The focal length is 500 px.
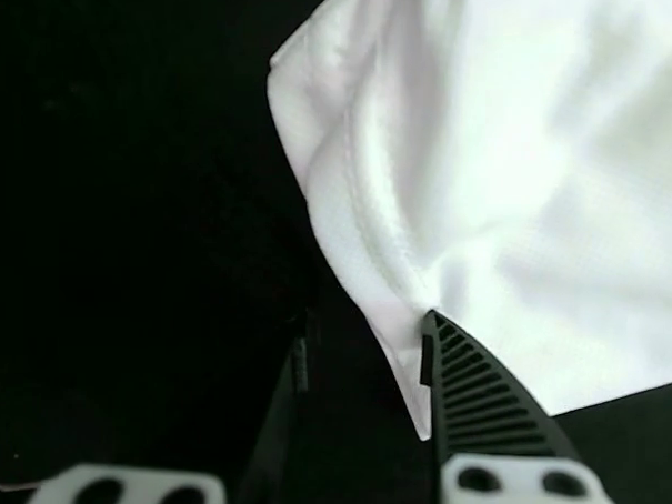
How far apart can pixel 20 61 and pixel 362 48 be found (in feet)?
0.238

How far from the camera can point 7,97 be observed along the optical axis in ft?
0.362

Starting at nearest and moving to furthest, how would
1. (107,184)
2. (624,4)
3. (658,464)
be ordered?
(624,4) → (107,184) → (658,464)

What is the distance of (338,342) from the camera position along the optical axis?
0.452 ft

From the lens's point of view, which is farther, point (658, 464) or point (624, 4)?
point (658, 464)

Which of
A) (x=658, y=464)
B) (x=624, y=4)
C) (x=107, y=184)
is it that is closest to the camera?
(x=624, y=4)

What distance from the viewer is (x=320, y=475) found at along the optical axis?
0.162 meters

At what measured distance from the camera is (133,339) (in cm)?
14.0

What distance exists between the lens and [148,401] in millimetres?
151

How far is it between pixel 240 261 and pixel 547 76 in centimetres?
8.0

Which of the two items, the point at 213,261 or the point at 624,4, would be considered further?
the point at 213,261

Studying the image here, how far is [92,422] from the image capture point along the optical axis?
0.510ft

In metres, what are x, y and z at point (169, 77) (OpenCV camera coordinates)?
(-0.035, -0.037, 0.106)

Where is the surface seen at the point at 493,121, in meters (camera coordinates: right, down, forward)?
(0.033, -0.027, 0.104)

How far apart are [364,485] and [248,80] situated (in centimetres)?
12.8

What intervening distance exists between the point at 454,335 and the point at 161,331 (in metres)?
0.078

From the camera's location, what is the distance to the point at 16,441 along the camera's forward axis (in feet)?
0.527

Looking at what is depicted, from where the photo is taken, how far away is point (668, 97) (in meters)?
0.101

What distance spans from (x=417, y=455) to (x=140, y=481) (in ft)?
0.330

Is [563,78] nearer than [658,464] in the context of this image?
Yes

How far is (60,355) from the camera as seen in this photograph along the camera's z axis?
144 millimetres

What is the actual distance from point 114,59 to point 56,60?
0.042 ft

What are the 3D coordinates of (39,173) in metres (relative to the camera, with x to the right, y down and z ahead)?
(-0.069, -0.018, 0.118)
